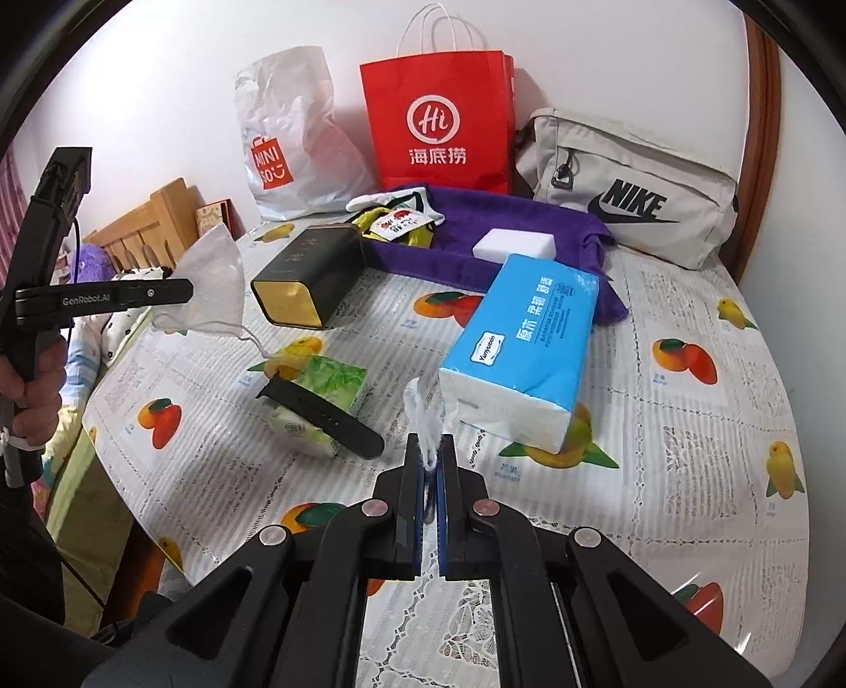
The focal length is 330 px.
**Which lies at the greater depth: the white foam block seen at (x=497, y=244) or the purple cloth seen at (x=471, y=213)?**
purple cloth

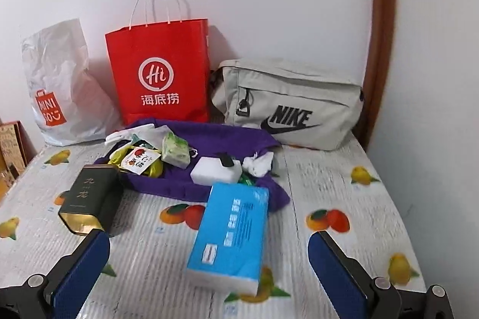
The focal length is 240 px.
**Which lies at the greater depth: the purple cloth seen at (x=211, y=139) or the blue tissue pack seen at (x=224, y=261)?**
purple cloth

